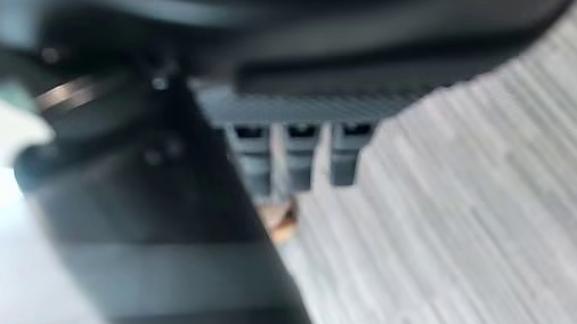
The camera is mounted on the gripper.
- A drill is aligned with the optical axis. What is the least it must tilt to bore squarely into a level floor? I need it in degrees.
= 61
